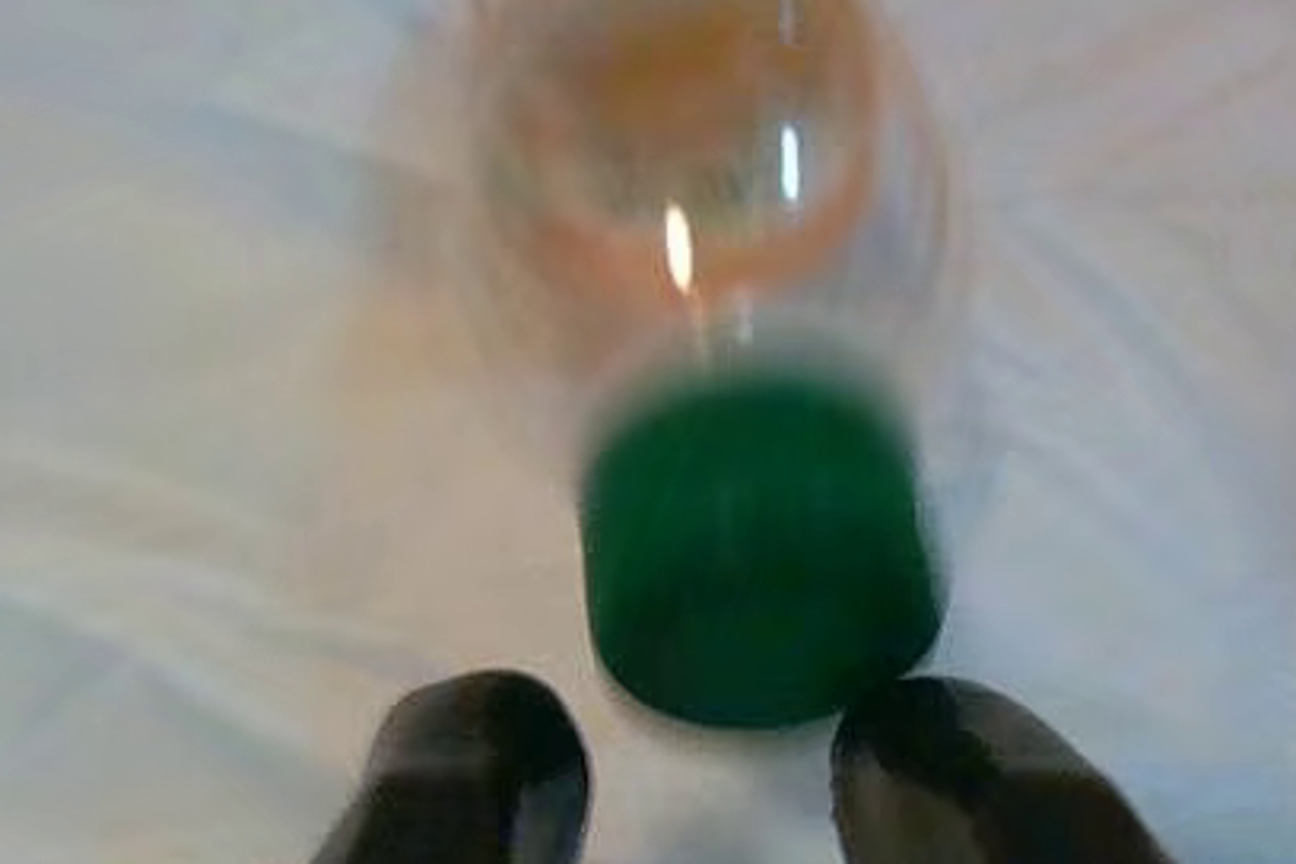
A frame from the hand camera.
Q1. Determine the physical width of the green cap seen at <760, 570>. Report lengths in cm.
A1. About 2.6 cm, judging by the image.

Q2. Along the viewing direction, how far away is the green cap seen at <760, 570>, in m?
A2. I'd say 0.095 m.

